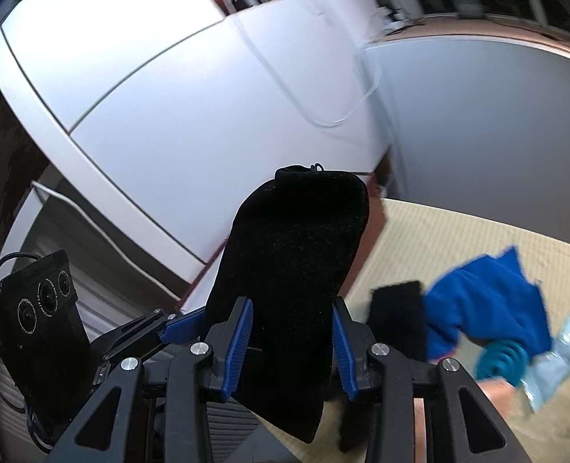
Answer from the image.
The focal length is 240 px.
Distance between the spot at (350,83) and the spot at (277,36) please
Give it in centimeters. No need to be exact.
23
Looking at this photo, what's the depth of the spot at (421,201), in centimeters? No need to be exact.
78
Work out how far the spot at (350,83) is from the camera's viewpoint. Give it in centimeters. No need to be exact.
50
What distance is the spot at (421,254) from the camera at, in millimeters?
293
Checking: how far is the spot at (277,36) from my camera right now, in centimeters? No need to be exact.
35
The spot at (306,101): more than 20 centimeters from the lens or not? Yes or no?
yes
